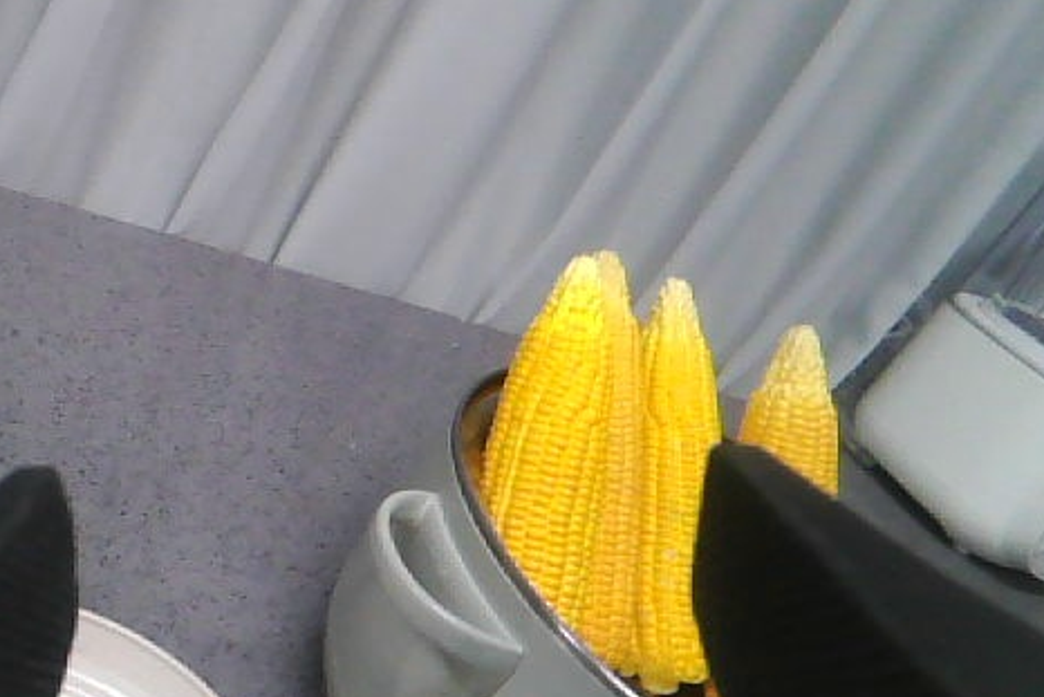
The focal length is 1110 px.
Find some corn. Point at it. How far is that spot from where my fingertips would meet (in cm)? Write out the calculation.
Where the fingertips would meet: at (384, 528), depth ~ 12.0 cm
Corn: at (789, 420), depth ~ 47.7 cm
Forward = object depth - fingertip depth = 47.7 - 12.0 = 35.7 cm
Right of the fingertips ~ 17.3 cm
Down from the fingertips ~ 4.2 cm
Distance = sqrt(forward**2 + right**2 + down**2) = sqrt(35.7**2 + 17.3**2 + 4.2**2) = 39.9 cm
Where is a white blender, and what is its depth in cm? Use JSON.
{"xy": [993, 420], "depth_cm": 91.3}
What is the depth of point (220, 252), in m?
0.783
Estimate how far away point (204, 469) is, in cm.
56.4
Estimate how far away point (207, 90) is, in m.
0.733
